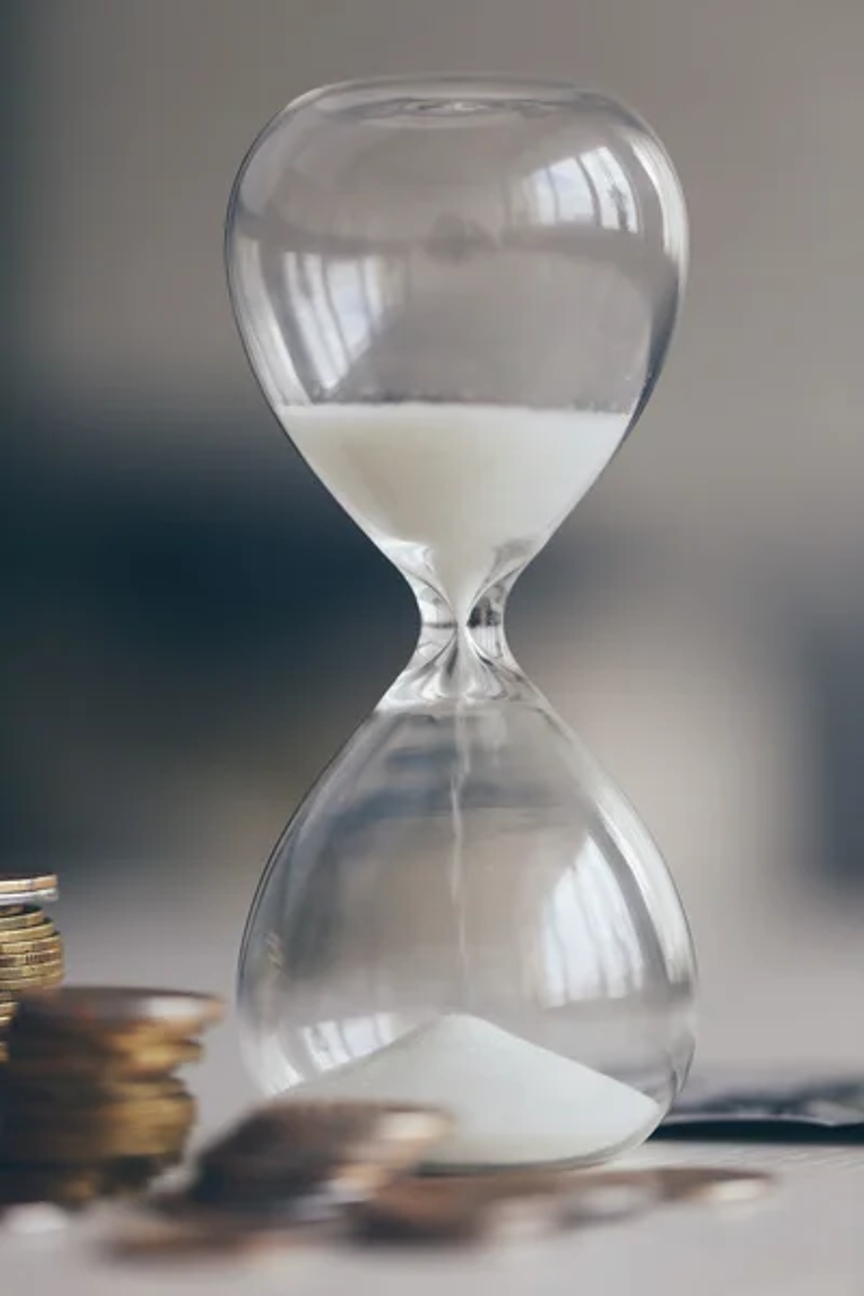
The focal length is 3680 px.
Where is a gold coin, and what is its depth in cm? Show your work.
Location: (130, 1009)
Opposite edges: (35, 1005), (223, 1011)
Span in pixels = √((223 − 35)² + (1011 − 1005)²) = 188 px
Actual span ≈ 2.3 cm
Distance = focal length × actual span ÷ span in pixels = 3680 × 2.3 ÷ 188 = 45.0 cm
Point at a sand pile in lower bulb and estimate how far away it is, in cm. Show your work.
Location: (495, 1094)
Opposite edges: (297, 1089), (651, 1124)
Span in pixels = √((651 − 297)² + (1124 − 1089)²) = 356 px
Actual span ≈ 4.0 cm
Distance = focal length × actual span ÷ span in pixels = 3680 × 4.0 ÷ 356 = 41.3 cm
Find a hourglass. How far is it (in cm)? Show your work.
Location: (461, 476)
Opposite edges: (443, 78), (478, 1158)
Span in pixels = √((478 − 443)² + (1158 − 78)²) = 1081 px
Actual span ≈ 12.3 cm
Distance = focal length × actual span ÷ span in pixels = 3680 × 12.3 ÷ 1081 = 41.9 cm
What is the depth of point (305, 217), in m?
0.41
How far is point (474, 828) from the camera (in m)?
0.42
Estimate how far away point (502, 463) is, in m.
0.42
